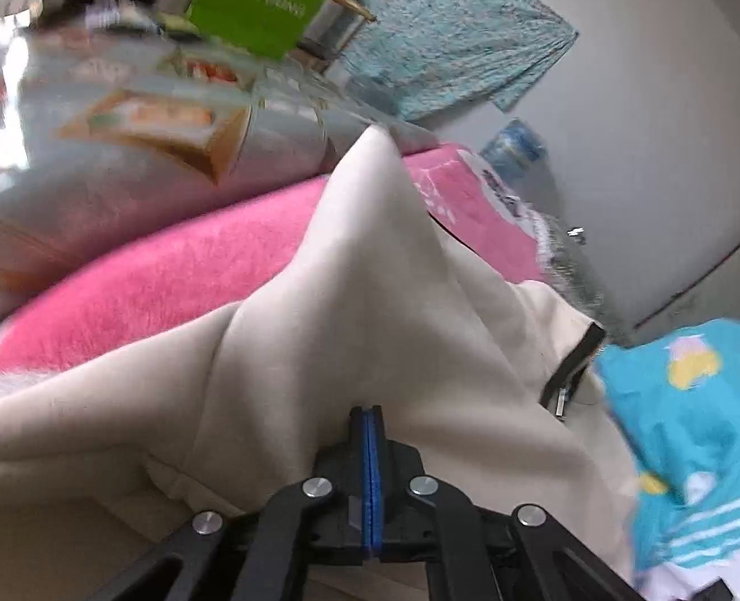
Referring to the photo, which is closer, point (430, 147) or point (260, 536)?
point (260, 536)

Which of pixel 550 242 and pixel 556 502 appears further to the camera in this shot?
pixel 550 242

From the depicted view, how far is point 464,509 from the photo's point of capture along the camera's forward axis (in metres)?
0.07

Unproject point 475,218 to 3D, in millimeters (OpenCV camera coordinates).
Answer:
(142, -112, 445)

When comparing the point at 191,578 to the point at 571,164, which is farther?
the point at 571,164

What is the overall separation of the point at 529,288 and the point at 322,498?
0.918 feet

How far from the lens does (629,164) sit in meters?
1.42

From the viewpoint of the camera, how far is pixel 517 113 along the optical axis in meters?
1.58

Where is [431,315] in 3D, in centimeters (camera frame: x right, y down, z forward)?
(2.8, 0.6, 15.4)

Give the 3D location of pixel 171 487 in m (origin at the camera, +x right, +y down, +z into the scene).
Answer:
(-0.061, 0.057, 0.083)

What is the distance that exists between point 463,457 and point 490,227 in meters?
0.39

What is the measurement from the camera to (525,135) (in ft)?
4.81

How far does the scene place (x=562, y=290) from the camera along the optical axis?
1.791 feet

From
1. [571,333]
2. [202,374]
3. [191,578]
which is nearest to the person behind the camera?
[191,578]

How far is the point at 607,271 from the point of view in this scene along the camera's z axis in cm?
170.5

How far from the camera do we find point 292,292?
0.360ft

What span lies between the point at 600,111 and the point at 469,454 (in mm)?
2061

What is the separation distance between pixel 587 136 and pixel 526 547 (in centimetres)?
206.2

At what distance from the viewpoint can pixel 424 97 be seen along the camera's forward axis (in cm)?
169.9

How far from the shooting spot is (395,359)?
0.14 meters

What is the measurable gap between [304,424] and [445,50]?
210.3cm

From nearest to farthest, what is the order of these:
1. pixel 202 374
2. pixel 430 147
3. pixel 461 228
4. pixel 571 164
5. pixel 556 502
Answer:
pixel 202 374 < pixel 556 502 < pixel 461 228 < pixel 430 147 < pixel 571 164

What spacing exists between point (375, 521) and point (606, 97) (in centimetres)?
215.7
